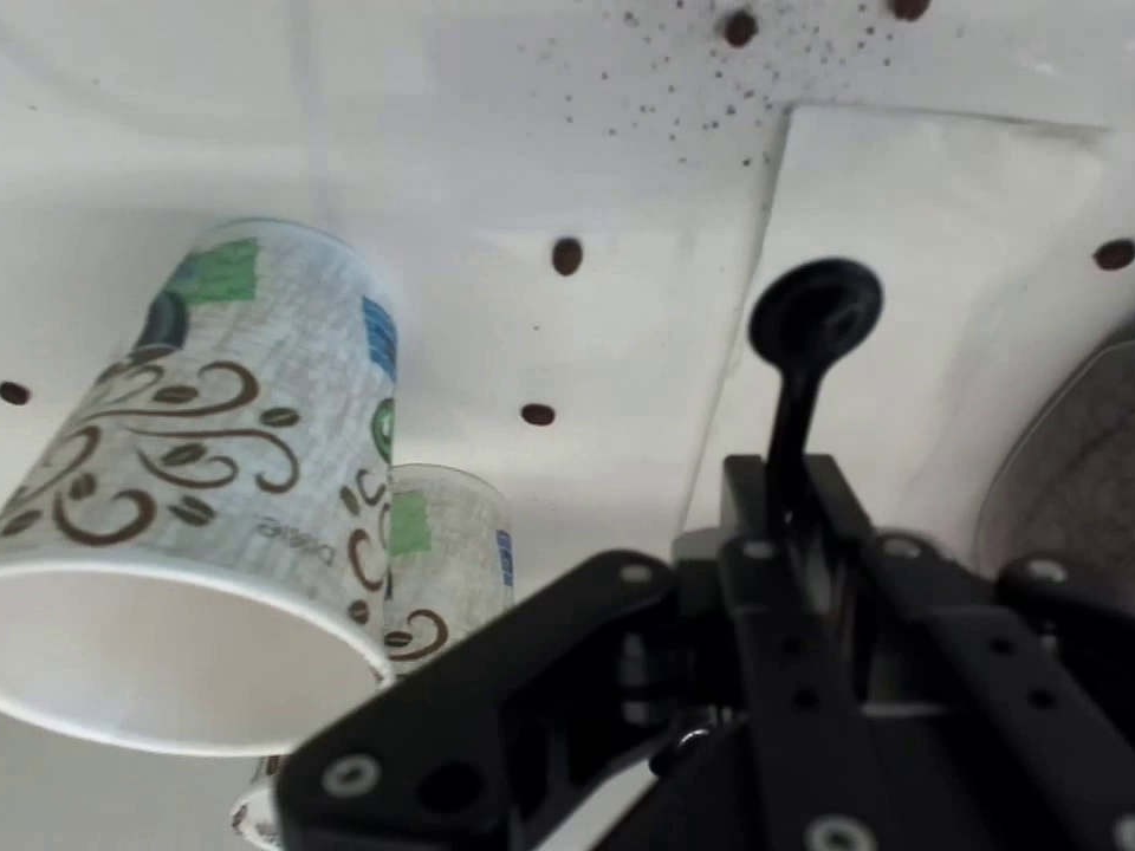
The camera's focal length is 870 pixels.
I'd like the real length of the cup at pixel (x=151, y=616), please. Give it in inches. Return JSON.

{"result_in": 4.7}

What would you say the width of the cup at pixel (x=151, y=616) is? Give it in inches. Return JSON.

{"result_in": 3.2}

